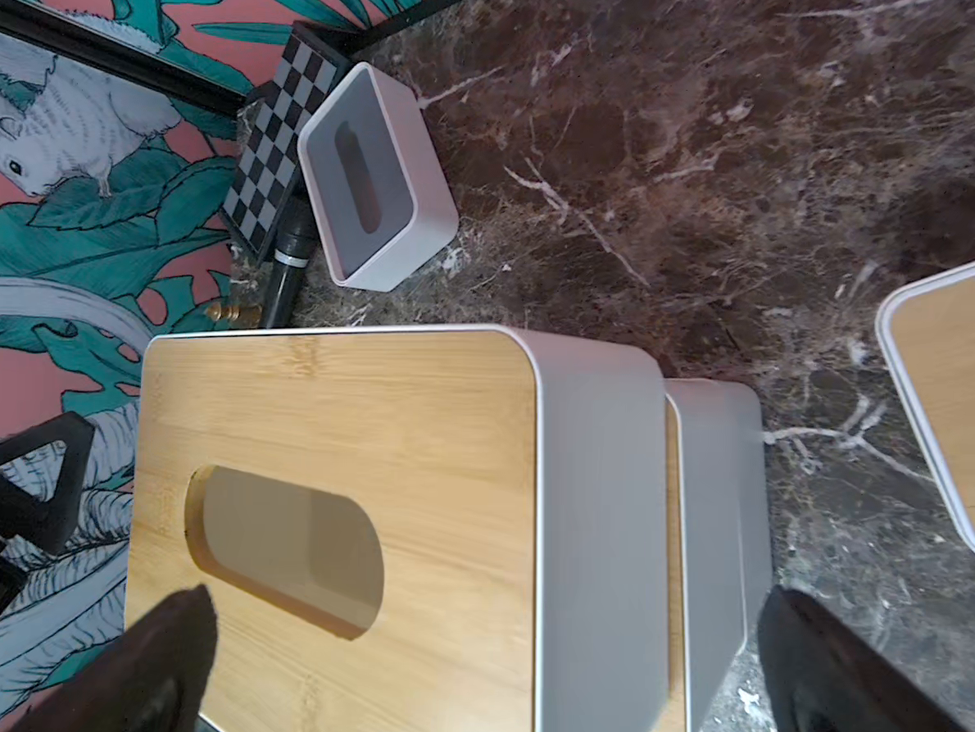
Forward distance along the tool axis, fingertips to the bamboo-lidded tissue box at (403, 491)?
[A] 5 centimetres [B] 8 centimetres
[A] 5 centimetres
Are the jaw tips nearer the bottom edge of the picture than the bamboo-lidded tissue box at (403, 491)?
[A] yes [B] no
[A] yes
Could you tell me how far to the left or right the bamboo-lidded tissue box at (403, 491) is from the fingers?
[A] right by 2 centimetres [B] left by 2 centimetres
[B] left by 2 centimetres
